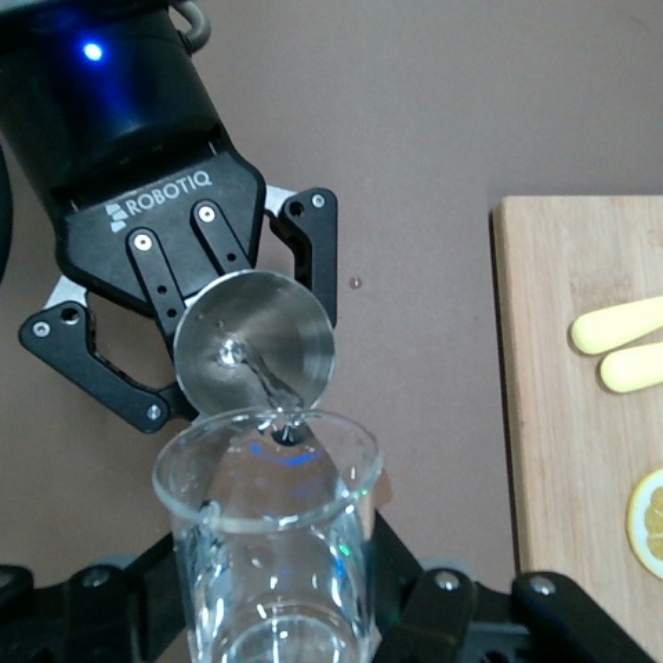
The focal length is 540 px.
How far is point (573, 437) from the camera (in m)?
0.279
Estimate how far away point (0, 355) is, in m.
0.284
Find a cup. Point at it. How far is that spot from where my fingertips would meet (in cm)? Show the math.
Where the fingertips would meet: pixel (293, 528), depth ≈ 16.4 cm
Cup: pixel (264, 491), depth ≈ 14.2 cm
Forward = object depth − fingertip depth = 14.2 − 16.4 = -2.2 cm
Right of the fingertips ≈ -0.6 cm
Down from the fingertips ≈ -1.8 cm
Total distance = √(forward² + right² + down²) = √((-2.2)² + (-0.6)² + (-1.8)²) = 2.9 cm
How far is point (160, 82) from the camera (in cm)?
16.1
